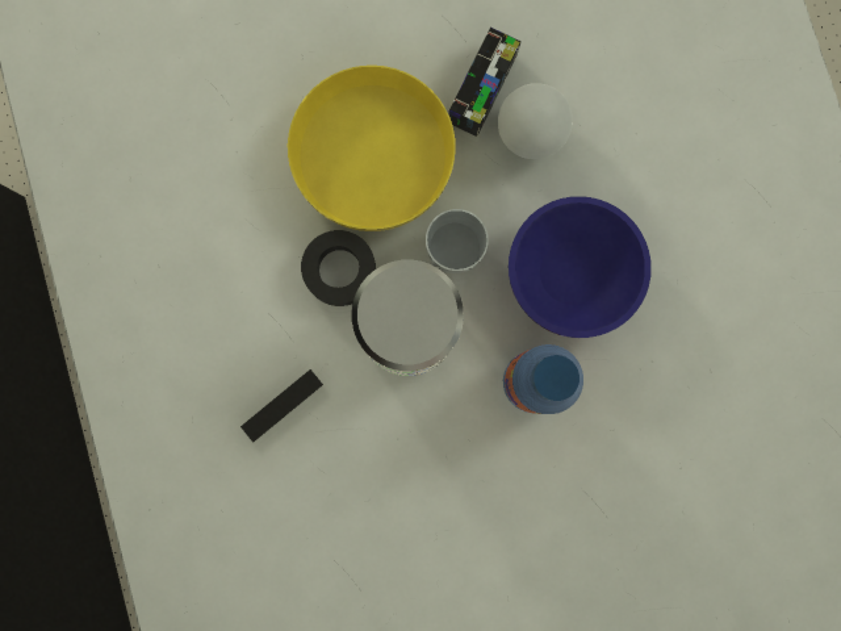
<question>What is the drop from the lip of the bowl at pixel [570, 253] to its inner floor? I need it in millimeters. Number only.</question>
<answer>34</answer>
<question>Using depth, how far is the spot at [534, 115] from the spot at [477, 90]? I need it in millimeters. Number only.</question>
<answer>54</answer>
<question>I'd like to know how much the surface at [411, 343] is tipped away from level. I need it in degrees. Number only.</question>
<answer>0</answer>
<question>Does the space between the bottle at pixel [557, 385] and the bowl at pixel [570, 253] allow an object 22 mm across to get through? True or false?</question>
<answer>False.</answer>
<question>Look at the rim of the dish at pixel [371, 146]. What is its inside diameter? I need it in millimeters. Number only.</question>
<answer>125</answer>
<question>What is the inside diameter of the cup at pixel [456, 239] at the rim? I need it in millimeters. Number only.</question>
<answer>44</answer>
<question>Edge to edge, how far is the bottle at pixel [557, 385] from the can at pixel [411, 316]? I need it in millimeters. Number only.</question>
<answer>45</answer>
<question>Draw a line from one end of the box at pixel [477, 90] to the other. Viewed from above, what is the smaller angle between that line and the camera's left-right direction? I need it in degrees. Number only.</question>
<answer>64</answer>
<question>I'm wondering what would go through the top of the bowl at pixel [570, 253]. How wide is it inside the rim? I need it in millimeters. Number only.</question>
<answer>96</answer>
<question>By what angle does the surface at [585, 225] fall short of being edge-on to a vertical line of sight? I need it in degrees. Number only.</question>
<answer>46</answer>
